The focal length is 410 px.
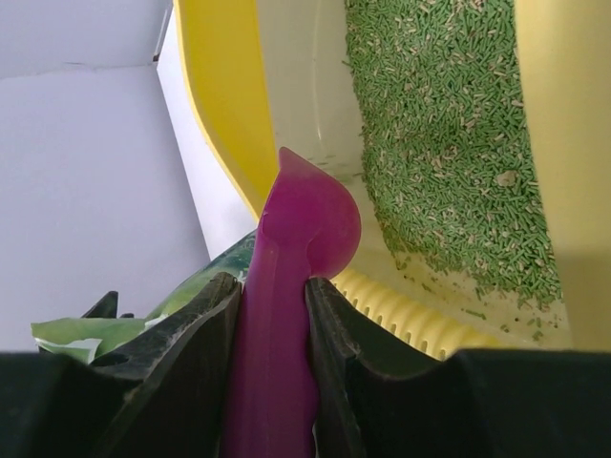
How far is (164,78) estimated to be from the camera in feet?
2.886

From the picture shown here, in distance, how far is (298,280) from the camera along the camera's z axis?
134 millimetres

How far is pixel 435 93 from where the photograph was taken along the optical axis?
263 mm

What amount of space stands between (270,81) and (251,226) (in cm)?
34.8

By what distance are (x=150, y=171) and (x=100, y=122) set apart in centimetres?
15.3

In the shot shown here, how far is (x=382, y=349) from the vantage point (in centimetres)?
7.7

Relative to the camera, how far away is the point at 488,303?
278 mm

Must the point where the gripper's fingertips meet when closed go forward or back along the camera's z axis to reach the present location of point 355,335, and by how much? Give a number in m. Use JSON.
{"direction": "back", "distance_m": 0.064}

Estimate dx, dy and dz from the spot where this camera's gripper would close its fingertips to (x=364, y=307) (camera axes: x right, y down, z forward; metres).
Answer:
(0.048, 0.031, 0.110)

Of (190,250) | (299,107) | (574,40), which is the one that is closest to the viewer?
(574,40)

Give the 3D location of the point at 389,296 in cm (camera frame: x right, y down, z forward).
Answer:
(5.0, 4.0, 24.9)

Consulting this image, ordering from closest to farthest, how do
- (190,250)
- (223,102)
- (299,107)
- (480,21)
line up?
(480,21) → (223,102) → (299,107) → (190,250)

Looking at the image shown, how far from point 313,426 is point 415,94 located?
0.240 meters

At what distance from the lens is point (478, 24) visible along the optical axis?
22.5 cm

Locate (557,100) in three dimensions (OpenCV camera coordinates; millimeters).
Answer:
(47, -24, 80)

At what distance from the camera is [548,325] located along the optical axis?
0.246 metres

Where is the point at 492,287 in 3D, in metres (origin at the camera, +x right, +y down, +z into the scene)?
(0.119, 0.038, 0.272)

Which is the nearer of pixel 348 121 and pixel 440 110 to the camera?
pixel 440 110

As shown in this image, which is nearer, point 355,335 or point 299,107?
point 355,335

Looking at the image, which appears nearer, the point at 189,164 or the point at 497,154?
the point at 497,154

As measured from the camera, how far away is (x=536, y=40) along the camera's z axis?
0.078 m

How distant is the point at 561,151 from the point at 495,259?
0.187 m

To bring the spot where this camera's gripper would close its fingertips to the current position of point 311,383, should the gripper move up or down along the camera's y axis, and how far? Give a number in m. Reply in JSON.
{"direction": "down", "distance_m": 0.021}

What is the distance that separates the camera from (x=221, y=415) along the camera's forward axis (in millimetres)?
89

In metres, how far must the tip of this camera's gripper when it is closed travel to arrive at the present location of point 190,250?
0.858

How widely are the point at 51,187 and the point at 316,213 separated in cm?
87.0

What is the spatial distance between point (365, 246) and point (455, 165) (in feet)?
0.413
